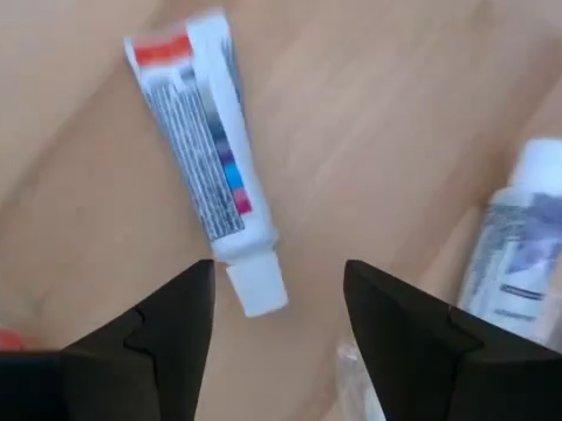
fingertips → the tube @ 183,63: 8 centimetres
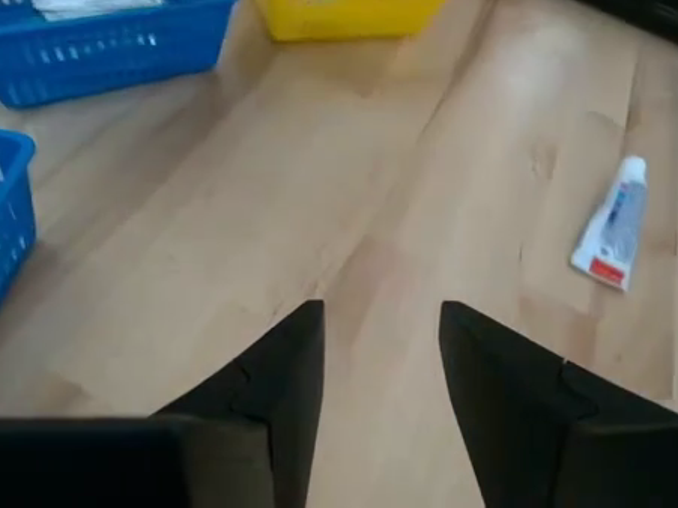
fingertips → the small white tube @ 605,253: 24 centimetres
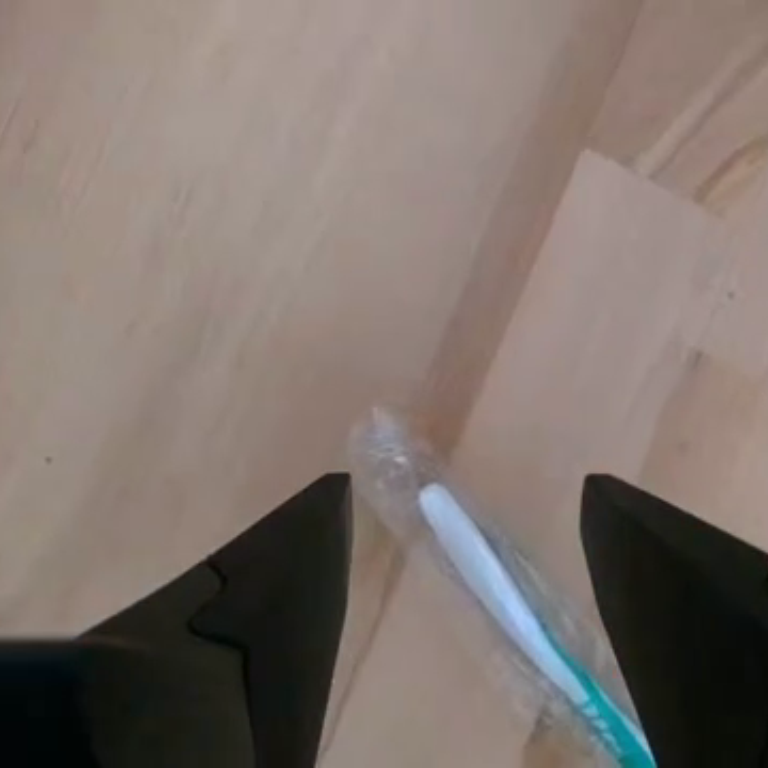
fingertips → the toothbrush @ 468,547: 5 centimetres
